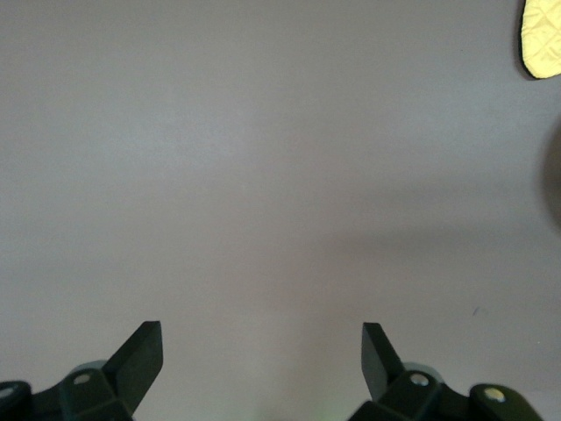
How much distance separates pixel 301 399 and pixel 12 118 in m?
0.755

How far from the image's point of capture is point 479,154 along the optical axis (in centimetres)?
59.5

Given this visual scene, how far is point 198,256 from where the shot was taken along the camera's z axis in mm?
636

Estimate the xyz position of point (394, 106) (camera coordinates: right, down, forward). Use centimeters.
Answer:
(19.3, -18.6, 58.5)

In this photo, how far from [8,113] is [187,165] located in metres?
0.332

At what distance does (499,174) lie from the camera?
1.966ft

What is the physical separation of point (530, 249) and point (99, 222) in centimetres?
79.9

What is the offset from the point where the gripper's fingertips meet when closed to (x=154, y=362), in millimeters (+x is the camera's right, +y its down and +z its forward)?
(-44, 1, -21)

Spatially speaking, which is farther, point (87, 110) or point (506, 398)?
point (87, 110)

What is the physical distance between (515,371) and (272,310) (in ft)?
1.606

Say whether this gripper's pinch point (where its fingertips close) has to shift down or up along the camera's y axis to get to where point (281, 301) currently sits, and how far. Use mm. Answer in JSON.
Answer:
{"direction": "down", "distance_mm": 103}

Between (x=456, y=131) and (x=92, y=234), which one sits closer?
(x=456, y=131)

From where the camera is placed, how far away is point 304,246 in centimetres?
62.7

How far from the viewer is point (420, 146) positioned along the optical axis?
59.4 centimetres

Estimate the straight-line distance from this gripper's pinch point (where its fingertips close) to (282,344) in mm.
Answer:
531

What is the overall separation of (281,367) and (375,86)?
55.3 centimetres

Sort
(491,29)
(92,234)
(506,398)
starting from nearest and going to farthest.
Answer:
(506,398) → (491,29) → (92,234)

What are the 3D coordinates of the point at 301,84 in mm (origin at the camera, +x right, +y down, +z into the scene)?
(30, -222, 582)

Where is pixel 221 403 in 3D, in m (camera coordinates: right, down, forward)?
(-0.126, 0.384, 0.684)

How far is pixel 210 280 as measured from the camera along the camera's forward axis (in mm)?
643

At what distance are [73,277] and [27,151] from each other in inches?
9.72

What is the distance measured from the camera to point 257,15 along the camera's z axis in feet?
1.861

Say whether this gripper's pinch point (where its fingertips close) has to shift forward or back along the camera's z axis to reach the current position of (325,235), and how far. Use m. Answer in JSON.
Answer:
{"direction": "forward", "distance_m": 0.458}

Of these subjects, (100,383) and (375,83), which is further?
(375,83)

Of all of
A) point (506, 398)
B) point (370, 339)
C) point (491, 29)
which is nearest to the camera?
point (506, 398)

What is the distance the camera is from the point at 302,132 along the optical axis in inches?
23.38

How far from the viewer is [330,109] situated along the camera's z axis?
58.7 centimetres
